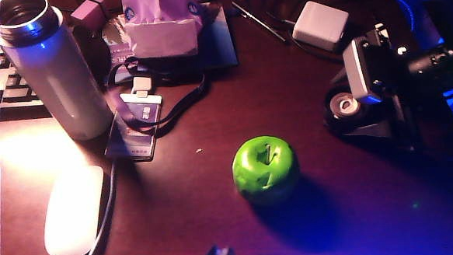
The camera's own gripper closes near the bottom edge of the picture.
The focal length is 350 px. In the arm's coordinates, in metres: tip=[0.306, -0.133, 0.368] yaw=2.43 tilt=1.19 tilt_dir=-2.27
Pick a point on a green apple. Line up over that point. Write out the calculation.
Green apple: pixel (266, 169)
Spot straight below the gripper: below the picture
Offset right in the picture ≈ 0.013 m
Offset up in the picture ≈ 0.169 m
Picture right, in the arm's axes = (cos(yaw), sin(yaw)) = (cos(2.43), sin(2.43)) = (-0.757, 0.653)
Picture up, in the arm's axes = (-sin(yaw), cos(yaw)) = (-0.653, -0.757)
Move = offset right × picture right + offset up × picture up = 0.013 × (-0.757, 0.653) + 0.169 × (-0.653, -0.757) = (-0.120, -0.119) m
New position = tip + move = (0.306, -0.133) + (-0.120, -0.119) = (0.186, -0.252) m
Length of the move = √((-0.120)² + (-0.119)²) = 0.169 m
Lined up before the move (within 0.02 m)? 0.169 ≥ 0.02, so no
